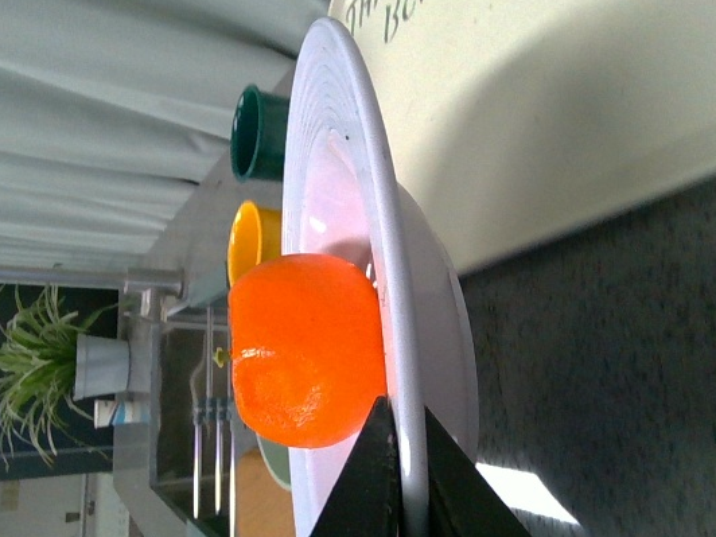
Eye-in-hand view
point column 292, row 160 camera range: 229 millimeters
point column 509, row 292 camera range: 245 millimeters
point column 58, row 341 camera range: 1202 millimeters
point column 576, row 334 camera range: 212 millimeters
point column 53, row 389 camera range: 1220 millimeters
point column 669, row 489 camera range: 176 millimeters
